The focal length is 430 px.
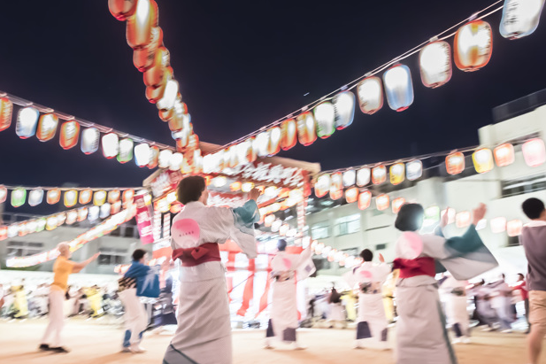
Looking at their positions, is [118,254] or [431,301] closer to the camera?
[431,301]

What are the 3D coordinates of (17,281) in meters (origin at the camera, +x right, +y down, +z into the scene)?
(-12.83, 4.96, 19.62)

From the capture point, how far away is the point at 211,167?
12.7 meters

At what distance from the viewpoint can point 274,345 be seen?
7588mm

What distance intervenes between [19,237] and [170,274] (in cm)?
1965

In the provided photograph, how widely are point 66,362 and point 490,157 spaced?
1050 centimetres

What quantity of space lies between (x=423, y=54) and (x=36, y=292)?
1860 cm

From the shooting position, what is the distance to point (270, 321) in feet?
25.2

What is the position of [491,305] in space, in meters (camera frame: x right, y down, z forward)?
(5.89, 3.42, 12.57)

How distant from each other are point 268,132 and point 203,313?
7692 millimetres

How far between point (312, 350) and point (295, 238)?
7.79m

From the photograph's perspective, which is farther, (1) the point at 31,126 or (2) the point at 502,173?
(2) the point at 502,173

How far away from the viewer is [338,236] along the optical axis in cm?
2760

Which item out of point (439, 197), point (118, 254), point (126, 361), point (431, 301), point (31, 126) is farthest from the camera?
point (118, 254)

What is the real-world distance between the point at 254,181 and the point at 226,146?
180 centimetres

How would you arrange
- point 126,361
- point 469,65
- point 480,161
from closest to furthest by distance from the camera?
1. point 126,361
2. point 469,65
3. point 480,161

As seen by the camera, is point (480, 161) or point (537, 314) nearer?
point (537, 314)

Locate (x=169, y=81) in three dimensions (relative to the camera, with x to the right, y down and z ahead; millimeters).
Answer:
(-2092, -1984, 8439)

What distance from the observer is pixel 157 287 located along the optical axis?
6.88 metres

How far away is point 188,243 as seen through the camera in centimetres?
343

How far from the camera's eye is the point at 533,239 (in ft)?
14.7

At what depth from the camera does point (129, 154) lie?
1062 cm

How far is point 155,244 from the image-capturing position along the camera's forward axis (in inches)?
528
